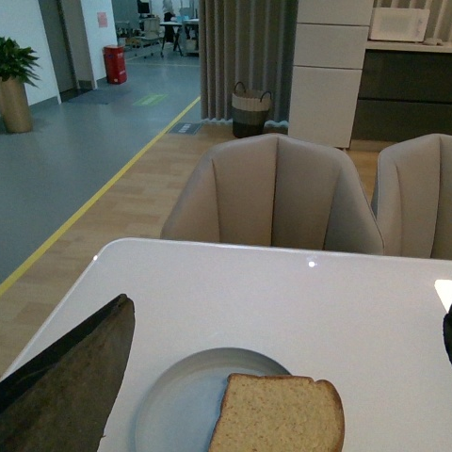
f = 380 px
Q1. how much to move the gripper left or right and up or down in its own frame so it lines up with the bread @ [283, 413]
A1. Shift 3 cm to the right and 31 cm down.

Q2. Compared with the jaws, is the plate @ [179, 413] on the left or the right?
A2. That's left.

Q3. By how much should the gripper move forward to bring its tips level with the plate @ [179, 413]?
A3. 20 cm ahead.

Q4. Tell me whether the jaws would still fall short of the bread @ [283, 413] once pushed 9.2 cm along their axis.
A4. yep

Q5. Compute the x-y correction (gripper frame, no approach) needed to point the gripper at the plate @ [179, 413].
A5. The sideways and vertical offset from the gripper's axis to the plate @ [179, 413] is 9 cm to the left and 34 cm down.

